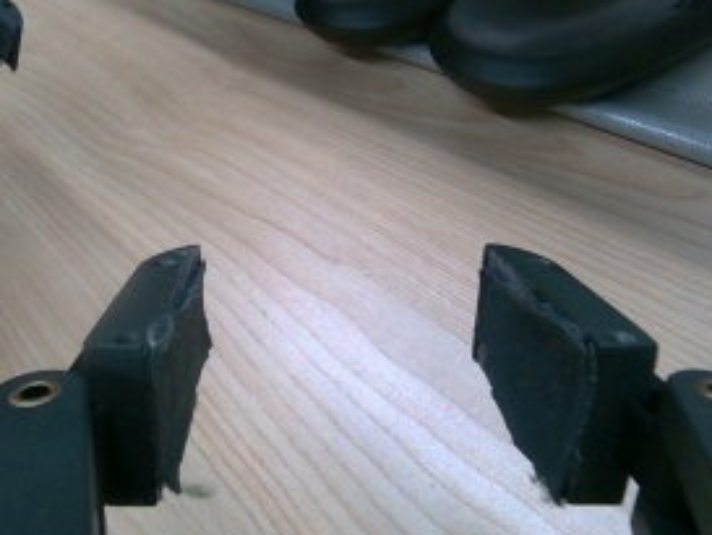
The black shoes seen at (551, 11) have a depth from the camera of 225 mm.
The scene depth at the point at (209, 364) is 204 mm.
Seen from the camera, the point at (105, 366) lies at a depth of 67 mm.
The point at (556, 364) is at a depth of 80 mm.
The distance of the point at (509, 319) from the black shoes seen at (551, 11) is about 177 mm.
In this image, the depth of the point at (509, 319) is roughly 93 mm.
From where the picture was taken, the point at (684, 58) is about 240 mm away.
